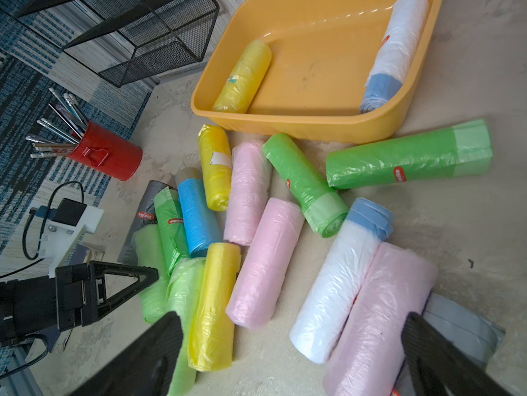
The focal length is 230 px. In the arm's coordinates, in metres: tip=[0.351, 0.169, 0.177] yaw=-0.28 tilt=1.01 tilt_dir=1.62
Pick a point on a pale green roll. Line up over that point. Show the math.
Pale green roll: pixel (146, 238)
Going straight down, the gripper lands at: (357, 327)
Error right in the image ~ -0.321 m
Error up in the image ~ 0.115 m
Image right, in the arm's axes = (cos(yaw), sin(yaw)) = (cos(-0.28), sin(-0.28)) = (0.961, -0.276)
Image up, in the arm's axes = (-sin(yaw), cos(yaw)) = (0.276, 0.961)
Move = error right * image right + error up * image up = -0.321 * (0.961, -0.276) + 0.115 * (0.276, 0.961) = (-0.277, 0.199) m
New position = tip + move = (0.351, 0.169) + (-0.277, 0.199) = (0.074, 0.368) m
Length of the move = sqrt((-0.277)**2 + 0.199**2) = 0.341 m
Lined up to begin with (within 0.02 m)? 0.341 >= 0.02, so no
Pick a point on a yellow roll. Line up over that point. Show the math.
Yellow roll: pixel (213, 327)
Going straight down, the gripper lands at: (357, 327)
Error right in the image ~ -0.166 m
Error up in the image ~ -0.003 m
Image right, in the arm's axes = (cos(yaw), sin(yaw)) = (cos(-0.28), sin(-0.28)) = (0.961, -0.276)
Image up, in the arm's axes = (-sin(yaw), cos(yaw)) = (0.276, 0.961)
Move = error right * image right + error up * image up = -0.166 * (0.961, -0.276) + (-0.003) * (0.276, 0.961) = (-0.160, 0.043) m
New position = tip + move = (0.351, 0.169) + (-0.160, 0.043) = (0.191, 0.212) m
Length of the move = sqrt((-0.160)**2 + 0.043**2) = 0.166 m
Lined up to begin with (within 0.02 m)? 0.166 >= 0.02, so no
